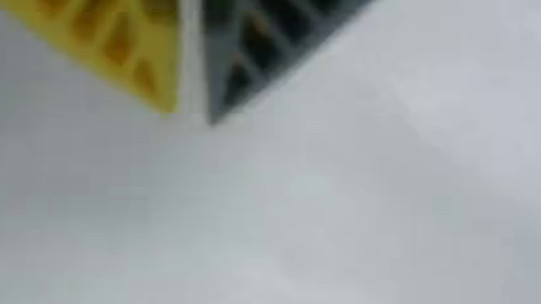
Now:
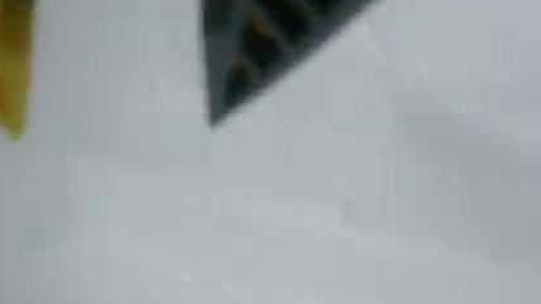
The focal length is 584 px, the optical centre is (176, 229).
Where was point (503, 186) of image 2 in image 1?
out of view
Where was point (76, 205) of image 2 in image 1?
[106, 189]
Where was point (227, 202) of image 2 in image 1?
[276, 198]
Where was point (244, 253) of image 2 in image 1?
[293, 257]
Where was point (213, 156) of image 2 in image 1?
[262, 147]
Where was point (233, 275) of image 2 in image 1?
[279, 282]
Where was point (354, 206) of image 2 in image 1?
[424, 213]
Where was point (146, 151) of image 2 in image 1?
[189, 138]
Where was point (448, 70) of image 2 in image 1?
[522, 76]
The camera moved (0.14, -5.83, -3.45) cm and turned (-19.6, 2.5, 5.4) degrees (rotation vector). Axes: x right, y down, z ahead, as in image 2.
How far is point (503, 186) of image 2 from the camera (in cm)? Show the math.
Same point in image 1: out of view, so can't triangulate
Estimated depth ≈ 18.6 cm
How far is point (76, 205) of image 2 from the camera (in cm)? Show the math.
Same point in image 1: (106, 189)
Lens distortion: small
Corrected for the turn = (106, 189) rotated by (19.6, -2.5, -5.4) degrees = (59, -17)
Disparity in y = -17 - 205 = -222 px
Pixels from centre = -17 - 229 = -246 px
Depth = (focal length · move down - pixels from centre · move ahead) / disparity = (584 · (-5.83) - (-246) · (-3.45)) / (-222) = (-3404.72 - 848.7) / (-222) = -4253.42 / (-222) = 19.2 cm
